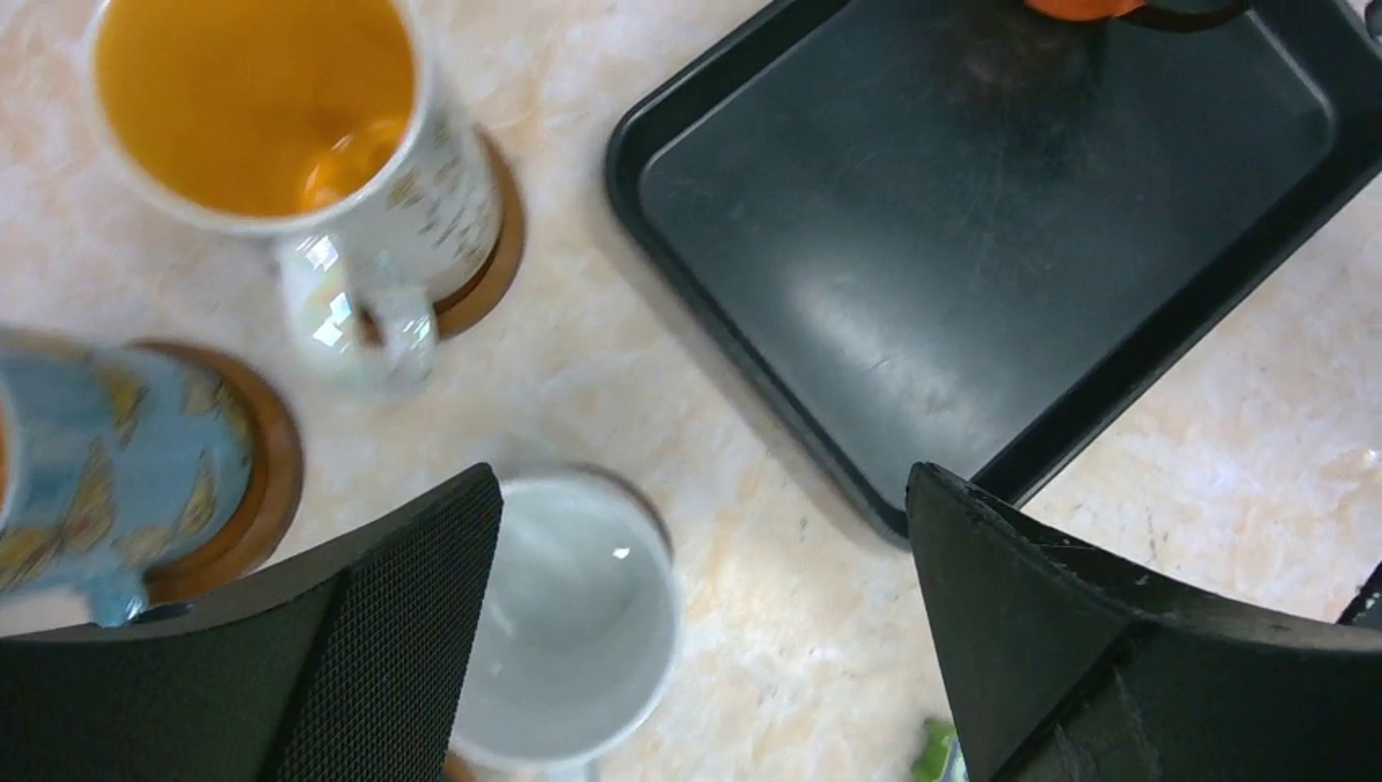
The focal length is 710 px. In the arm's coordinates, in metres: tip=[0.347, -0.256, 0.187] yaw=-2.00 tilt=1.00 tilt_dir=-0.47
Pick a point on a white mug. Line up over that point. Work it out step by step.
White mug: pixel (572, 652)
Going straight down, the gripper lands at: (678, 481)
Offset right in the picture ~ -0.045 m
Offset up in the picture ~ -0.075 m
Picture right, in the arm's axes = (cos(yaw), sin(yaw)) = (cos(-2.00), sin(-2.00)) = (-0.416, -0.909)
Picture up, in the arm's axes = (-sin(yaw), cos(yaw)) = (0.909, -0.416)
Move = offset right * picture right + offset up * picture up = -0.045 * (-0.416, -0.909) + (-0.075) * (0.909, -0.416) = (-0.049, 0.072) m
Goal = tip + move = (0.347, -0.256) + (-0.049, 0.072) = (0.298, -0.184) m
Length of the move = sqrt((-0.049)**2 + 0.072**2) = 0.087 m
Lined up to begin with (within 0.02 m)? 0.087 >= 0.02, so no
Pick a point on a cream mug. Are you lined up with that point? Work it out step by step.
Cream mug: pixel (377, 253)
Going straight down, the gripper lands at: (678, 481)
Offset right in the picture ~ -0.097 m
Offset up in the picture ~ 0.069 m
Picture right, in the arm's axes = (cos(yaw), sin(yaw)) = (cos(-2.00), sin(-2.00)) = (-0.416, -0.909)
Picture up, in the arm's axes = (-sin(yaw), cos(yaw)) = (0.909, -0.416)
Move = offset right * picture right + offset up * picture up = -0.097 * (-0.416, -0.909) + 0.069 * (0.909, -0.416) = (0.103, 0.059) m
Goal = tip + move = (0.347, -0.256) + (0.103, 0.059) = (0.450, -0.197) m
Length of the move = sqrt(0.103**2 + 0.059**2) = 0.119 m
Lined up (within 0.02 m)? 0.119 >= 0.02, so no
